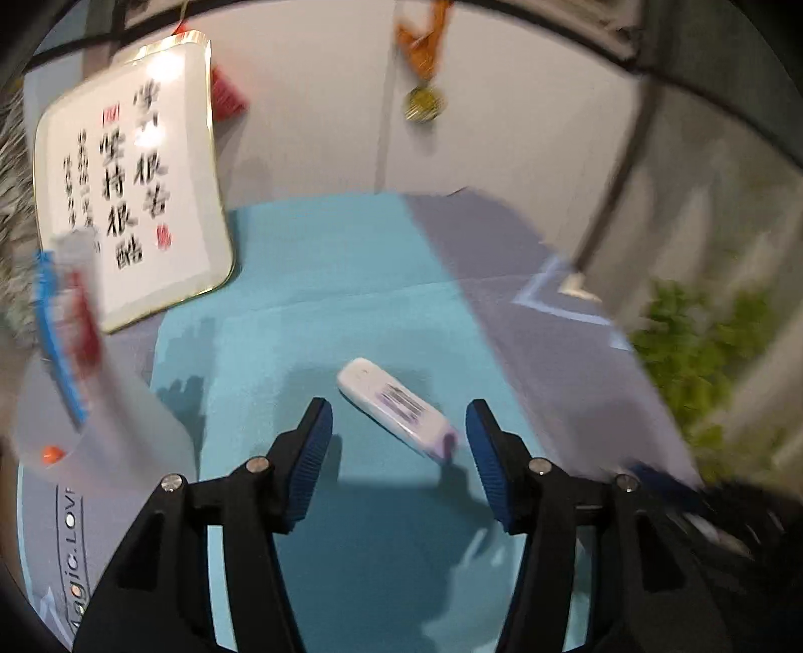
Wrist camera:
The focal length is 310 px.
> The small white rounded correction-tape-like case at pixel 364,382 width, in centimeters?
2.4 centimeters
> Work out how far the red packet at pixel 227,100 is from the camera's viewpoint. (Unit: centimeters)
31.3 centimeters
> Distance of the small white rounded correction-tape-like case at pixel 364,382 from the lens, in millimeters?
171 millimeters
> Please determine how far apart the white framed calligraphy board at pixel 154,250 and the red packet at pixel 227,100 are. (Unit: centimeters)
31.8 centimeters
